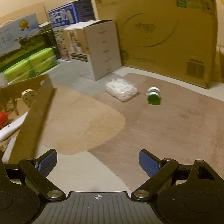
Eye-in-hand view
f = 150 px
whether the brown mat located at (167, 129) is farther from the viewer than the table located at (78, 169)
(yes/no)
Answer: yes
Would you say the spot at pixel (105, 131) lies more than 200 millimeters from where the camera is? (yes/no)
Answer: yes
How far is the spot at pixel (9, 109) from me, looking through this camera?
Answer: The spot at pixel (9, 109) sits about 42.2 centimeters away.
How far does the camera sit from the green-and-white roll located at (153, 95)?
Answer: 34.0 centimeters, roughly.
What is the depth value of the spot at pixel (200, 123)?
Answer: Its depth is about 28.5 centimeters.
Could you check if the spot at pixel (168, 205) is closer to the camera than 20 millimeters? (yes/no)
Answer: no
